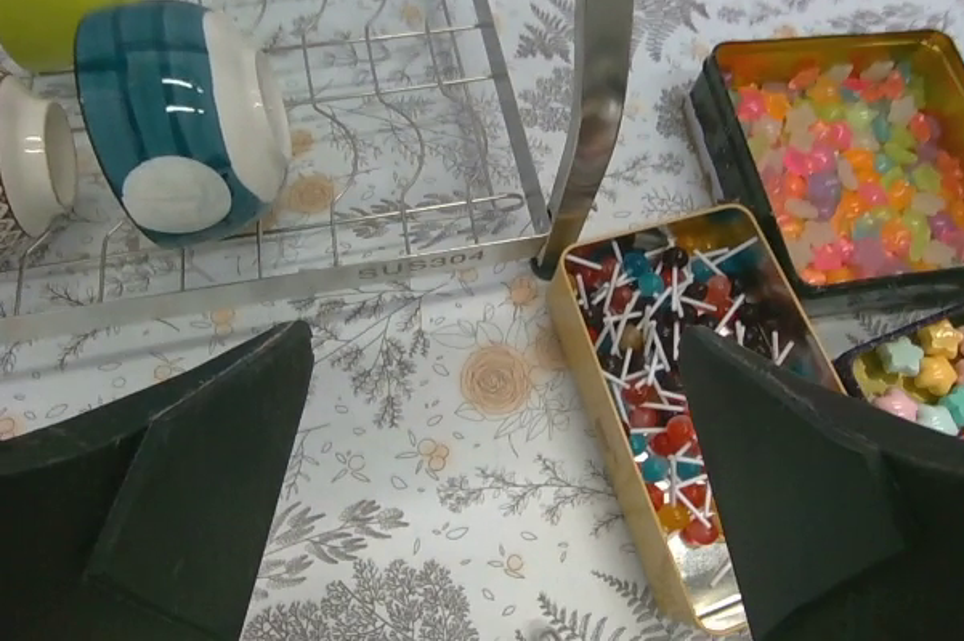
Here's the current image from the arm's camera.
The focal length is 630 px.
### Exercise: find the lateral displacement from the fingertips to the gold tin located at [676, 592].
Maybe 3.1 inches to the right.

